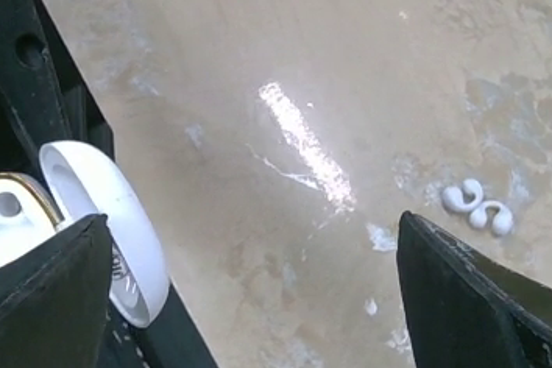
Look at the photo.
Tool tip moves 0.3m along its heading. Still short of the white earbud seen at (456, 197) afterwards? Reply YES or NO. NO
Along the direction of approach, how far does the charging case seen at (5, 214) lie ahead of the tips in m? about 0.006m
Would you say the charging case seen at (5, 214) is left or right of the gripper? left
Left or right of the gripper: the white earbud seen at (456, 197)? right
